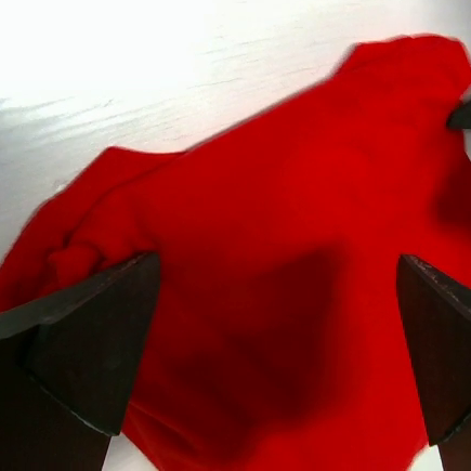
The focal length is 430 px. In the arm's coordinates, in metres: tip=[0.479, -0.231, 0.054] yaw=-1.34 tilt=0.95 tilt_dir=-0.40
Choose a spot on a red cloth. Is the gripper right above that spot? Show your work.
Red cloth: at (278, 224)
Going straight down, the gripper lands at: (241, 250)
Error right in the picture ≈ 0.017 m
Error up in the picture ≈ 0.008 m
Picture right, in the arm's axes = (cos(yaw), sin(yaw)) = (cos(-1.34), sin(-1.34)) = (0.229, -0.973)
Picture up, in the arm's axes = (-sin(yaw), cos(yaw)) = (0.973, 0.229)
Move = error right · picture right + error up · picture up = 0.017 · (0.229, -0.973) + 0.008 · (0.973, 0.229) = (0.012, -0.015) m
Target = tip + move = (0.479, -0.231) + (0.012, -0.015) = (0.491, -0.246) m
Length of the move = √(0.012² + (-0.015)²) = 0.019 m
Lined up (within 0.02 m)? 0.019 < 0.02, so yes
